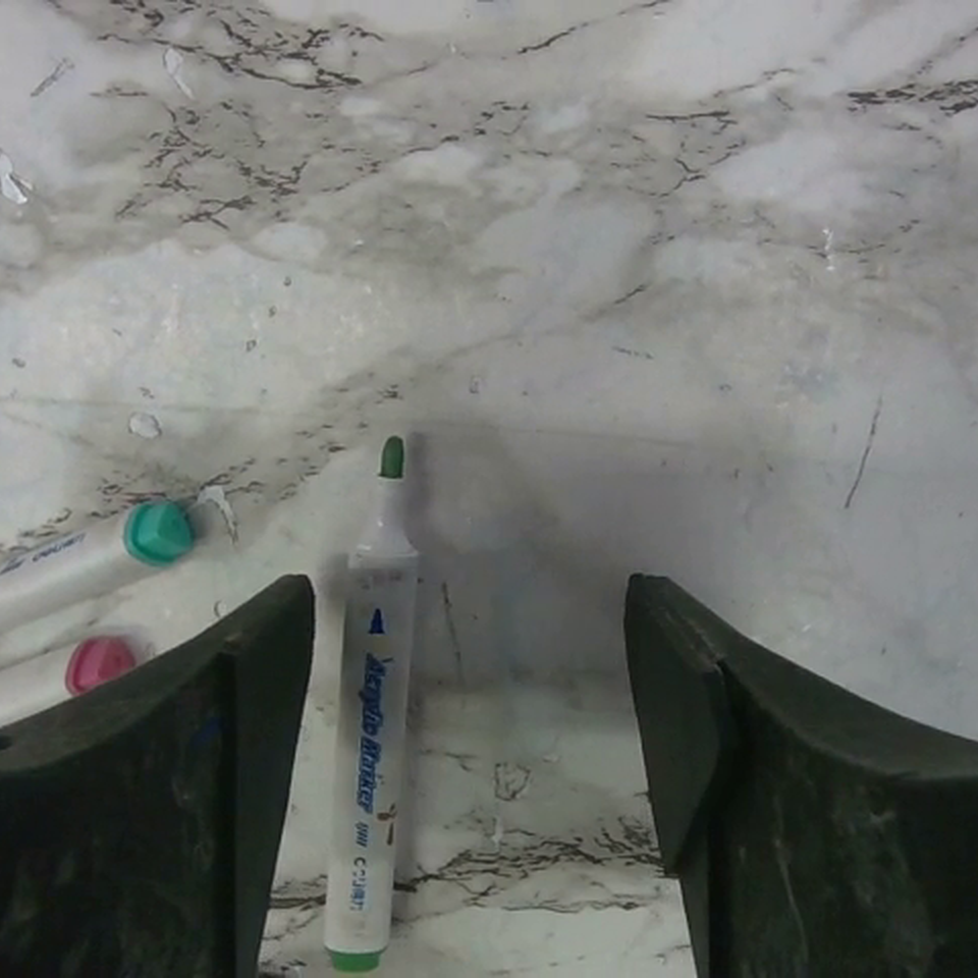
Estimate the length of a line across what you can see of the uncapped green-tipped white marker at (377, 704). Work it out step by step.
Actual size ≈ 1.3 cm
Edge pixels: (339, 702), (406, 707)
Apparent size = √((406 - 339)² + (707 - 702)²) = 67 px
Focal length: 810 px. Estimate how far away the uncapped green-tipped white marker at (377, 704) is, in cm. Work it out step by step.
Distance = focal length × actual size / apparent size = 810 × 1.3 / 67 = 15.7 cm
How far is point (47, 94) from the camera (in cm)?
14.4
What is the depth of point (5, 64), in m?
0.144
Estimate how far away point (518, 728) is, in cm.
16.2
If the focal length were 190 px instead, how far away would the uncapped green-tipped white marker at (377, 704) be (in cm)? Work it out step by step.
Distance = focal length × actual size / apparent size = 190 × 1.3 / 67 = 3.7 cm
